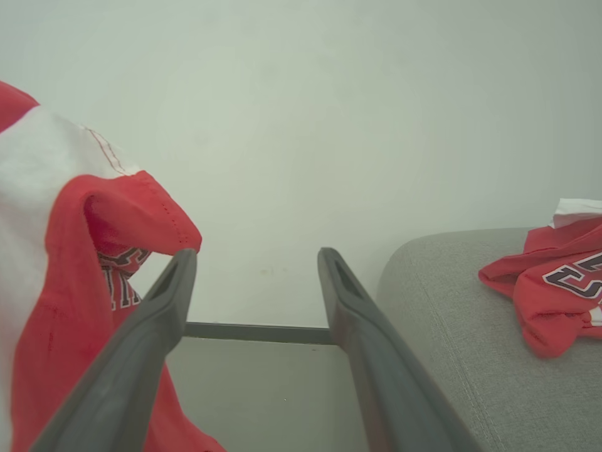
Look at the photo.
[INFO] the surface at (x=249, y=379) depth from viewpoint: 26.6 inches
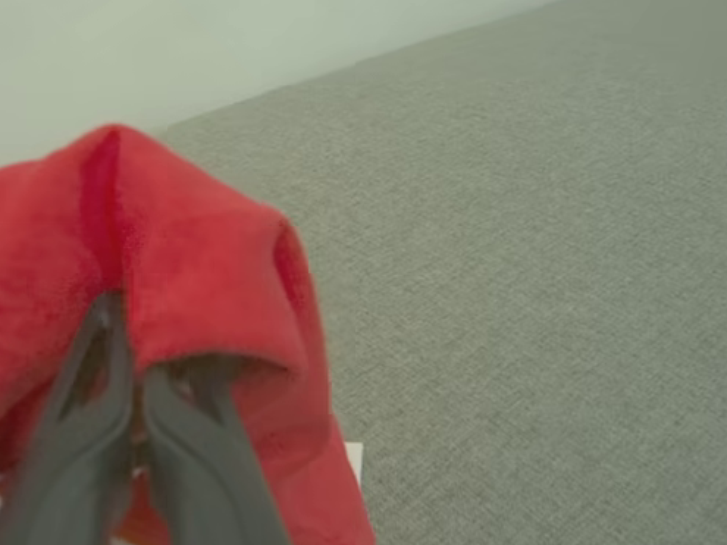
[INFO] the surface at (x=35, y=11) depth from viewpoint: 14.2 inches
